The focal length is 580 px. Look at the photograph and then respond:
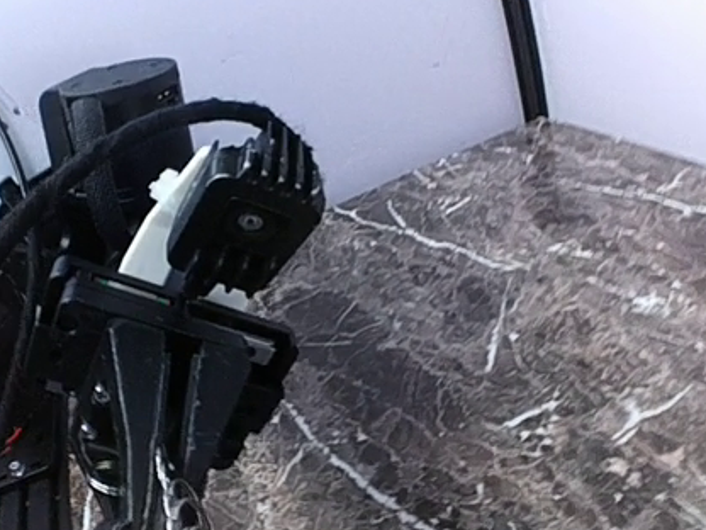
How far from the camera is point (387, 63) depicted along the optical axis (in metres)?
0.74

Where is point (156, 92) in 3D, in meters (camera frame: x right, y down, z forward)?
(-0.086, -0.076, 0.240)

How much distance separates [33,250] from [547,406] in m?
0.32

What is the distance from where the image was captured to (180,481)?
153 millimetres

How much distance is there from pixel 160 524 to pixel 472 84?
779 millimetres

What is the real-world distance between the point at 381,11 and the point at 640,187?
0.39 m

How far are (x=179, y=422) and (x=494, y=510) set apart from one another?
0.687ft

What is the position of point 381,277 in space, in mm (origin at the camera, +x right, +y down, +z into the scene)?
(26, 12, 552)

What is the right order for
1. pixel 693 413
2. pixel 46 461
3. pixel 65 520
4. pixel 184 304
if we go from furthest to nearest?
pixel 46 461
pixel 65 520
pixel 693 413
pixel 184 304

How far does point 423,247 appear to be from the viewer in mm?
579

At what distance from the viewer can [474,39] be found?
31.06 inches

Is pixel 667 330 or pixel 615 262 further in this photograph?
pixel 615 262

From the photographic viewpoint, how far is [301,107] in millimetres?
716

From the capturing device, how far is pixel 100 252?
27.4cm

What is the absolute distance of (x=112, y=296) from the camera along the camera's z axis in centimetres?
19.0

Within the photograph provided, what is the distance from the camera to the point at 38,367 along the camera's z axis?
0.648 ft

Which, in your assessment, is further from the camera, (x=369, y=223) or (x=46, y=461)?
(x=369, y=223)

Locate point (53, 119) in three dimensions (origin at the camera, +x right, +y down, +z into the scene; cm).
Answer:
(-14.1, -6.9, 24.4)

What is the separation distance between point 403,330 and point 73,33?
47.9 centimetres

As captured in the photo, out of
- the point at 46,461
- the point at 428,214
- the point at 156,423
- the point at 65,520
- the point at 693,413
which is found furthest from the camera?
the point at 428,214

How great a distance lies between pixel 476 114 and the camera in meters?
0.83

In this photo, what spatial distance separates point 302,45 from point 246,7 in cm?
8.6

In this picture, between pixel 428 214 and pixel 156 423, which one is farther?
pixel 428 214
